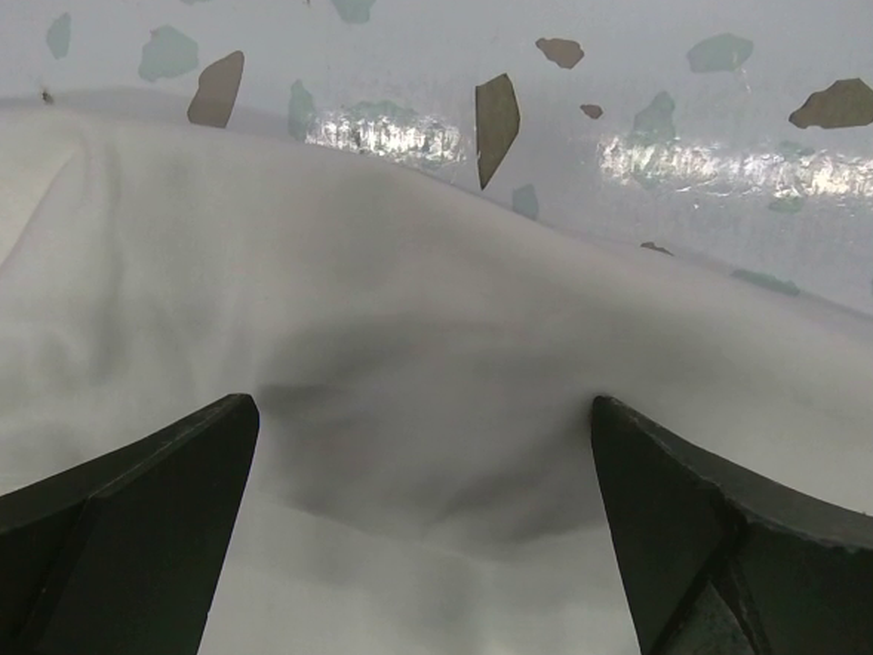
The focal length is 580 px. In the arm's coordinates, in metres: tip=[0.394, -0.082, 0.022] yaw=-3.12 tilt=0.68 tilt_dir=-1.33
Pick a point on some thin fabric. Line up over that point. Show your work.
Thin fabric: at (423, 340)
Where the gripper would land: (425, 404)
Error right in the image: about -0.001 m
Error up in the image: about 0.017 m
Image right, in the arm's axes = (cos(yaw), sin(yaw)) = (cos(-3.12), sin(-3.12)) = (-1.000, -0.022)
Image up, in the arm's axes = (-sin(yaw), cos(yaw)) = (0.022, -1.000)
Move = error right * image right + error up * image up = -0.001 * (-1.000, -0.022) + 0.017 * (0.022, -1.000) = (0.001, -0.017) m
Goal = tip + move = (0.394, -0.082) + (0.001, -0.017) = (0.395, -0.099) m
Length of the move = sqrt(0.001^2 + (-0.017)^2) = 0.017 m
Already lined up (within 0.02 m)? 0.017 < 0.02, so yes
